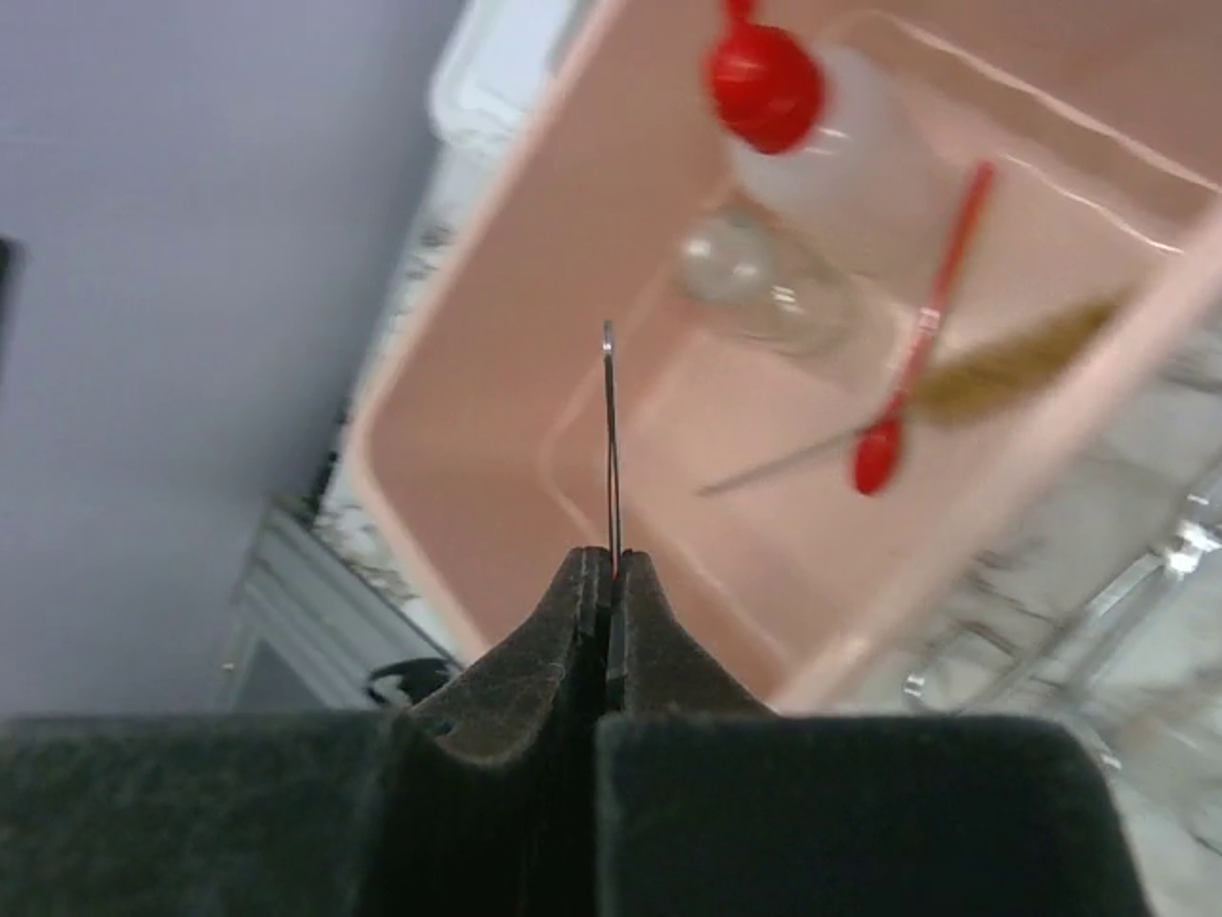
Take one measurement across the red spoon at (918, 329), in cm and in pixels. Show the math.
Real size ~ 14.3 cm
Opposite edges: (864, 494), (970, 175)
Apparent size = sqrt((970 - 864)**2 + (494 - 175)**2) = 336 px
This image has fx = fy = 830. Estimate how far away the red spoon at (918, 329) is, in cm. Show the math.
Depth = focal length * real size / apparent size = 830 * 14.3 / 336 = 35.3 cm
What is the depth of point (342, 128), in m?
0.53
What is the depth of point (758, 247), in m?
0.30
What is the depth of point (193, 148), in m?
0.47
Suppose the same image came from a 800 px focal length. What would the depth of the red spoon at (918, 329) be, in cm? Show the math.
Depth = focal length * real size / apparent size = 800 * 14.3 / 336 = 34.0 cm
